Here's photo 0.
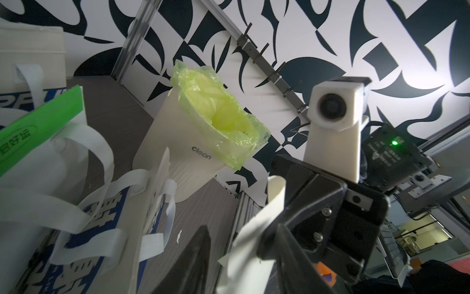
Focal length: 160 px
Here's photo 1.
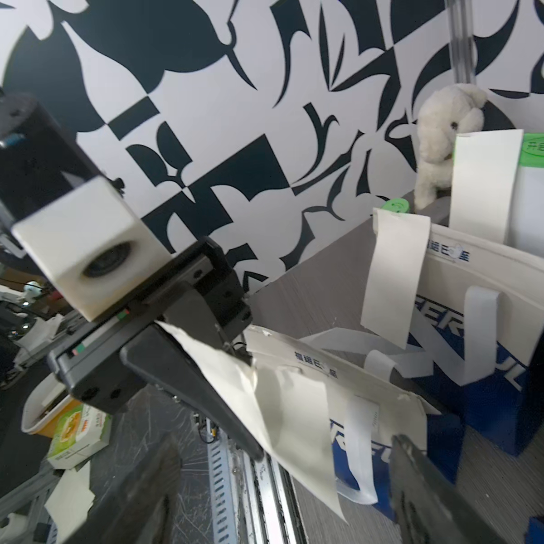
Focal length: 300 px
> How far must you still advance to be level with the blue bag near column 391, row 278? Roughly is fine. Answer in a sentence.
Counting only the direction the gripper points, the blue bag near column 391, row 278 is ahead of the jaw tips by 0.25 metres.
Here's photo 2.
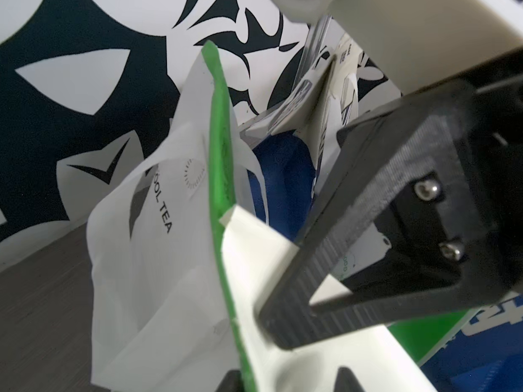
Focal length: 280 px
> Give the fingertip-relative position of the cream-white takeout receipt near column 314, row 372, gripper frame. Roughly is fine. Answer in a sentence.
To touch the cream-white takeout receipt near column 314, row 372, the robot must shift its gripper 0.01 metres to the right, 0.00 metres up and 0.00 metres forward.
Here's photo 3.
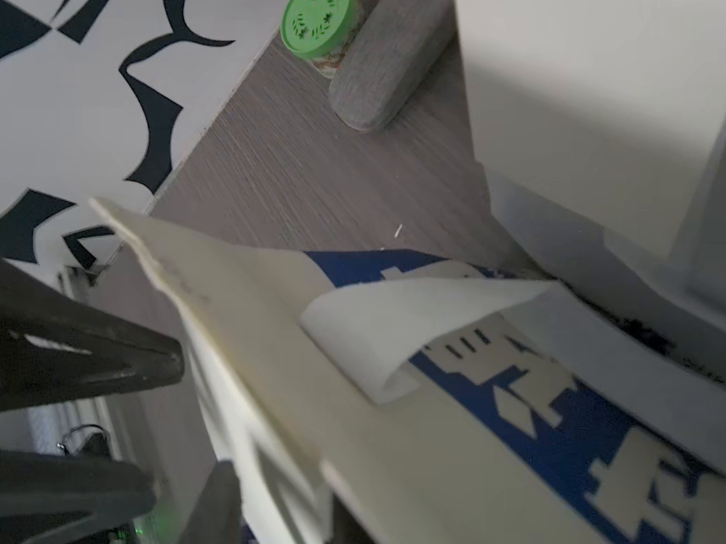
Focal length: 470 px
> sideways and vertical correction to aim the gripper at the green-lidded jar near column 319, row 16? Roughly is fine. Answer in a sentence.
In the wrist camera view, aligning the jaws with the green-lidded jar near column 319, row 16 takes a move of 0.01 metres to the right and 0.05 metres up.
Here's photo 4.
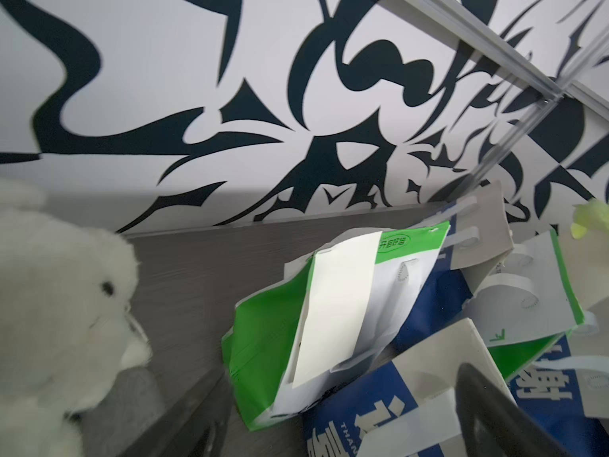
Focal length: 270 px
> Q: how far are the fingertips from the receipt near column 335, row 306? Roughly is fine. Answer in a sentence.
The Euclidean distance from the gripper fingertips to the receipt near column 335, row 306 is 0.12 metres.
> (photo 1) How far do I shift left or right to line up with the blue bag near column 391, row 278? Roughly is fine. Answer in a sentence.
The side-to-side move that centers the gripper on the blue bag near column 391, row 278 is 0.11 metres to the right.
